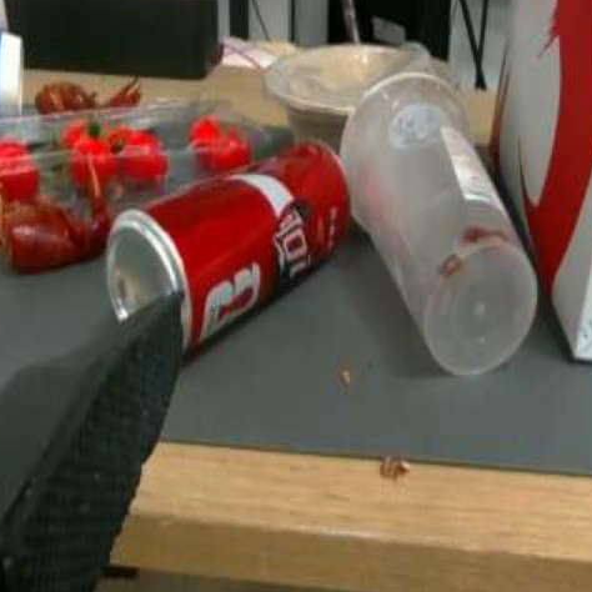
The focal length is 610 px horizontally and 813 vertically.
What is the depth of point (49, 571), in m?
0.074
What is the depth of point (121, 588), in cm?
114.0
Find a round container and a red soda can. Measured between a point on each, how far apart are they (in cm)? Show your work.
Round container: at (427, 205), depth ≈ 30.2 cm
Red soda can: at (227, 242), depth ≈ 29.3 cm
Offset in the image plane ≈ 9.8 cm
Depth offset = 30.2 - 29.3 = 0.9 cm
Distance = √(offset in the image plane² + depth offset²) = √(9.8² + 0.9²) = 9.8 cm
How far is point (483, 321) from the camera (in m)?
0.289
